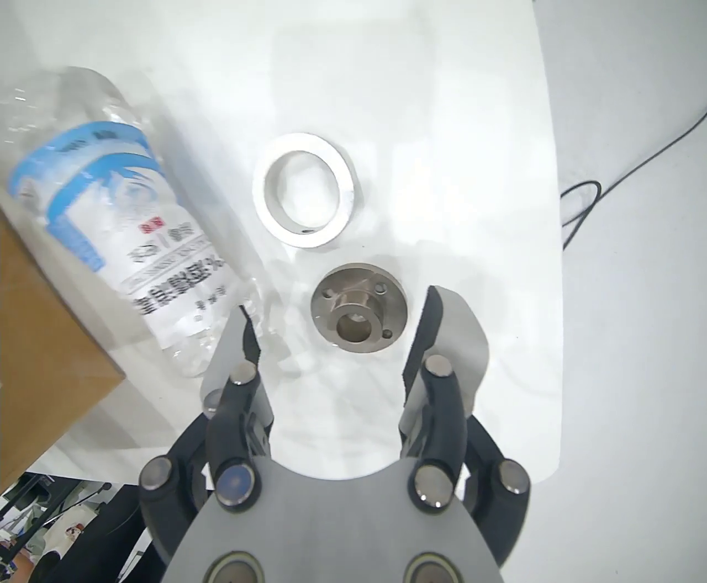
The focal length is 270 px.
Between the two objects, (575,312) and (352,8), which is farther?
(575,312)

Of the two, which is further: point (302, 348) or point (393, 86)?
point (302, 348)

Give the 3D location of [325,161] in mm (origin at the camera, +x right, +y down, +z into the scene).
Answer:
(-10, -59, 119)

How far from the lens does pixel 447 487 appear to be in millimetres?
57

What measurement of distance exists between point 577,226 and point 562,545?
1.343 metres

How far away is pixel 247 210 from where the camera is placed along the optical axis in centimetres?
14.8

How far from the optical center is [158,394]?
250mm

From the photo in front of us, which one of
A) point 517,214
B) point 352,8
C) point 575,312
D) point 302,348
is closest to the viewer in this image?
point 352,8

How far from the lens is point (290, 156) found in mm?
125

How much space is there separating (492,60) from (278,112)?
0.309 ft

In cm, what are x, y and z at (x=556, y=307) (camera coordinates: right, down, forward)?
(11.4, 0.8, 14.2)

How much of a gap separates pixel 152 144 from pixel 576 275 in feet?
2.789

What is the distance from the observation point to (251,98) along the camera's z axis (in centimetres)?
12.1

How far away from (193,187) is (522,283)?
0.615ft

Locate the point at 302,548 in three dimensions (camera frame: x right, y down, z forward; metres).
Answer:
(-0.009, 0.051, 0.052)

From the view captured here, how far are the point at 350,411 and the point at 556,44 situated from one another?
78.4 cm

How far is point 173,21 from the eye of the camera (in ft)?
0.361

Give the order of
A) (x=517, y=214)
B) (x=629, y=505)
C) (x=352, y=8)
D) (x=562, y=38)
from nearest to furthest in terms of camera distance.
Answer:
(x=352, y=8), (x=517, y=214), (x=562, y=38), (x=629, y=505)

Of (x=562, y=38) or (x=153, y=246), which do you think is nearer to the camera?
(x=153, y=246)

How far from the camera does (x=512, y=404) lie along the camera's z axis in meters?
0.178

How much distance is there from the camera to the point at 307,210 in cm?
14.1

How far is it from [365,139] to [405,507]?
0.134 m

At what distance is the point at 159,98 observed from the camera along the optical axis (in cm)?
12.7
